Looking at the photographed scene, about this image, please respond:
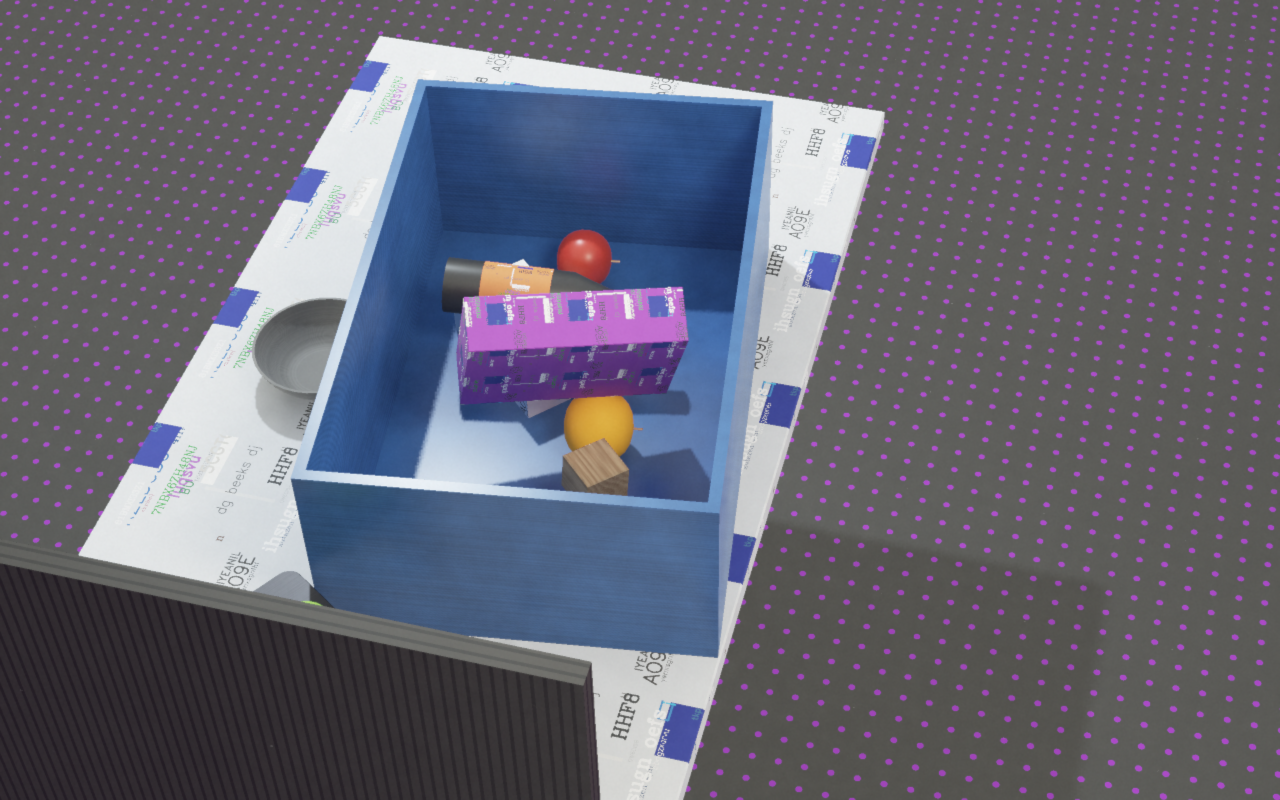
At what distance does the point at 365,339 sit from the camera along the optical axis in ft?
7.07

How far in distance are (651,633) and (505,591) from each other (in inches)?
5.87

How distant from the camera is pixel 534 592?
202.9 cm

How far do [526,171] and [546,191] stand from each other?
0.118 ft

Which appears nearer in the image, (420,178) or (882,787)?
(420,178)

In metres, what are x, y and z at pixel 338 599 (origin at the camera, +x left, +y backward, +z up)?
(0.298, -2.077, -0.197)

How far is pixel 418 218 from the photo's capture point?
2.36m

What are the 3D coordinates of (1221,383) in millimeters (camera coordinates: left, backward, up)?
(-911, -3290, 26)

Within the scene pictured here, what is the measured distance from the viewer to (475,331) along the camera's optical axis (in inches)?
80.38

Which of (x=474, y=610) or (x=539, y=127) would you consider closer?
(x=474, y=610)

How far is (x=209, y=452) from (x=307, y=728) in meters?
0.81

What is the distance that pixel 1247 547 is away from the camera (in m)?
3.06

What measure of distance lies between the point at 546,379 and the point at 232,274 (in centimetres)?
151.2

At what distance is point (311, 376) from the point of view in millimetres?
2342

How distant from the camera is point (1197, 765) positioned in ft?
9.21

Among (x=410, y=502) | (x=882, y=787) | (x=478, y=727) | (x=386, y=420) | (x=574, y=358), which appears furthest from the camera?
(x=882, y=787)

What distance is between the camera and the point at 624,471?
6.864ft

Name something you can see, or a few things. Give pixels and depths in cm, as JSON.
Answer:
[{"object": "cube", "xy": [595, 470], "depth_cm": 208.9}]
